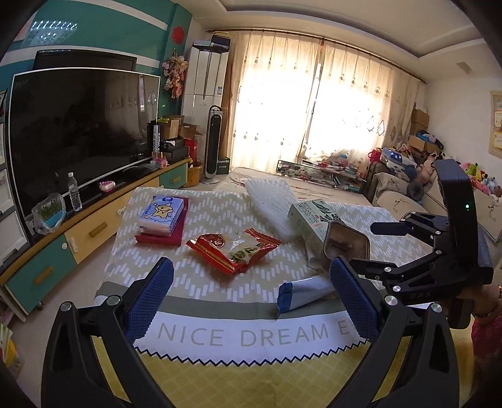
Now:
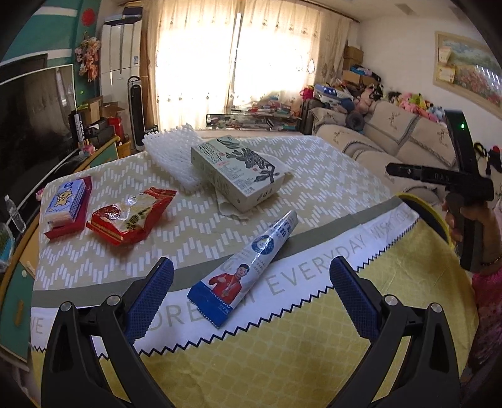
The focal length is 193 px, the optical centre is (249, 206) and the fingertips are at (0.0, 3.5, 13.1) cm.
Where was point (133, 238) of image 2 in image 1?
[237, 270]
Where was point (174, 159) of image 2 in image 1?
[271, 208]
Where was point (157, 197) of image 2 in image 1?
[259, 240]
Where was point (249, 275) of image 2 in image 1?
[328, 317]
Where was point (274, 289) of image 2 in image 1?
[343, 330]
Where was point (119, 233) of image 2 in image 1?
[231, 264]
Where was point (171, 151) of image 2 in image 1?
[270, 200]
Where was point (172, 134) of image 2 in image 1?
[271, 185]
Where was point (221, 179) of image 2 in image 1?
[315, 238]
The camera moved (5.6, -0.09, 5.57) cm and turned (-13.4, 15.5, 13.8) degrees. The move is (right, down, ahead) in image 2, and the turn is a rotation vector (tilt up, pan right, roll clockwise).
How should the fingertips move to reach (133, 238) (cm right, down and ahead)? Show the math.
Match in image 1: (237, 270)
Lens distortion: too large to triangulate
Estimated depth ≈ 17.0 cm
Right of the camera ≈ -11.9 cm
Down from the camera ≈ 3.2 cm
From the fingertips = (right, down, depth) - fingertips = (-11.9, 3.2, 17.0) - (0.0, 3.5, 13.1) = (-11.9, -0.3, 3.9) cm
Between the fingers? no
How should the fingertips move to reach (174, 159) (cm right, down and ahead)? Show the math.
Match in image 1: (271, 208)
Lens distortion: too large to triangulate
Estimated depth ≈ 26.7 cm
Right of the camera ≈ -11.2 cm
Down from the camera ≈ -7.0 cm
From the fingertips = (right, down, depth) - fingertips = (-11.2, -7.0, 26.7) - (0.0, 3.5, 13.1) = (-11.2, -10.5, 13.6) cm
Between the fingers? no
